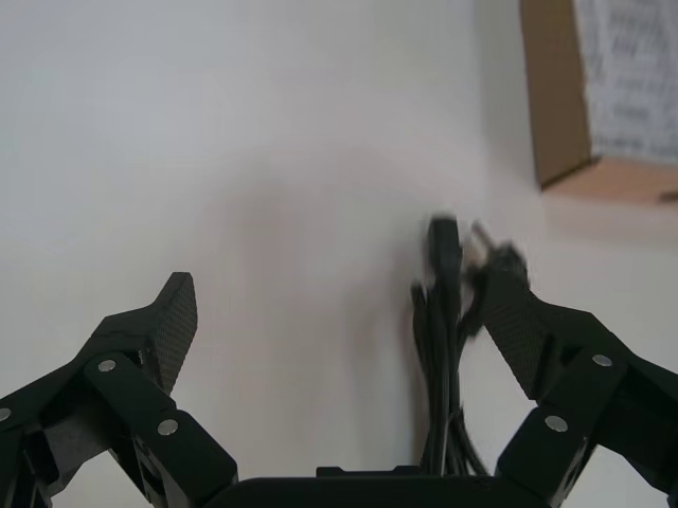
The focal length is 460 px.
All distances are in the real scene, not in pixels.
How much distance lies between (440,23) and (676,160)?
198 mm

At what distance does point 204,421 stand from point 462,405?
0.430ft

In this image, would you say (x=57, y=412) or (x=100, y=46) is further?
(x=100, y=46)

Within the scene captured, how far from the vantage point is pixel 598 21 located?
361 mm

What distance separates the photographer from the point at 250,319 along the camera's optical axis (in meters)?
0.238

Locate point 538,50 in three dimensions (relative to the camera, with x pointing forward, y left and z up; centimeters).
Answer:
(32.8, -13.8, 14.2)

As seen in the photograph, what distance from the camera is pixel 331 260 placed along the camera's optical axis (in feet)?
0.850

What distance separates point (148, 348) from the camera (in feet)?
0.347

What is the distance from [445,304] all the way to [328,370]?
0.071m

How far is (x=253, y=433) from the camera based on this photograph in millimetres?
223

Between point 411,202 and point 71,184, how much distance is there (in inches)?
7.50

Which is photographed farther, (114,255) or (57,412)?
(114,255)

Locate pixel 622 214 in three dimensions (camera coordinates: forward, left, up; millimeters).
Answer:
(329, -196, 27)

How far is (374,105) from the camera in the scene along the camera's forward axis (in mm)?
294

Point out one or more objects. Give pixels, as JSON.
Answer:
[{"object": "cable", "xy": [441, 318]}]

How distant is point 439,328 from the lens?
0.795ft

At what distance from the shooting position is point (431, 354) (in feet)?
0.792

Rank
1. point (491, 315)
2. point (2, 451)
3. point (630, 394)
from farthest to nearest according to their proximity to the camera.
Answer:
point (491, 315)
point (630, 394)
point (2, 451)
